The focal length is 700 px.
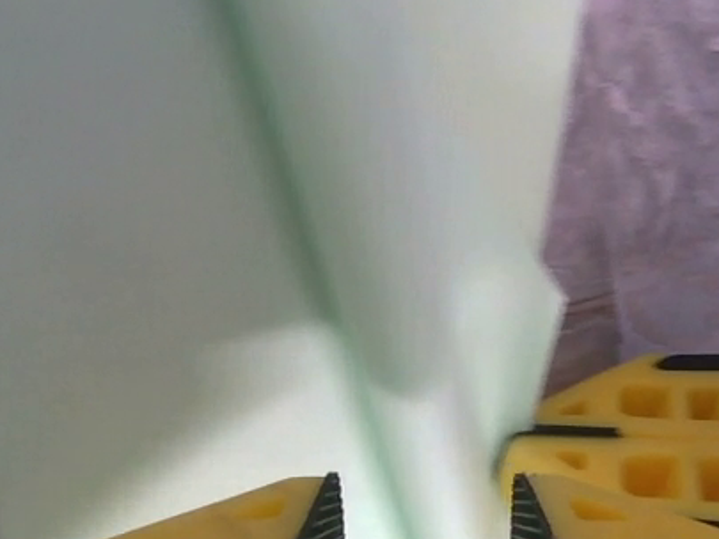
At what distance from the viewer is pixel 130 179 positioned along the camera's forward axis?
88 millimetres

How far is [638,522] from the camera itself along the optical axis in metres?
0.072

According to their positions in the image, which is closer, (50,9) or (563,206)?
(50,9)

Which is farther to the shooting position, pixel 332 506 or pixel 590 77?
pixel 590 77

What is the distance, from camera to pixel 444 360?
12.0 cm

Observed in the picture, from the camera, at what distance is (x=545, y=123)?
0.417 ft

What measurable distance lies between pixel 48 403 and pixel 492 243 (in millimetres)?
77

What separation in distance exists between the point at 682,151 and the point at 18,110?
0.137 meters

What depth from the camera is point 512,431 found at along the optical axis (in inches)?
5.52

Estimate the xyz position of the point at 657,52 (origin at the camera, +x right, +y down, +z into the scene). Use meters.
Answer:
(0.063, -0.046, 0.140)

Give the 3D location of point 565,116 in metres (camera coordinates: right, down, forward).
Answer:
(0.039, -0.029, 0.130)

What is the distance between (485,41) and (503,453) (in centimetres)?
7.9

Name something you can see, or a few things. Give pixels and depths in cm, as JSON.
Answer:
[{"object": "paper", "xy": [142, 215], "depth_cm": 9.0}]

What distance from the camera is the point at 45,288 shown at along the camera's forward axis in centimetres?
8.7

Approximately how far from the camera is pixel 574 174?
136 millimetres

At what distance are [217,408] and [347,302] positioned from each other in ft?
0.081

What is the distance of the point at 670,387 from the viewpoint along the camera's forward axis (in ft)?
0.463

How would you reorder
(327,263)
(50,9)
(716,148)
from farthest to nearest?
1. (716,148)
2. (327,263)
3. (50,9)
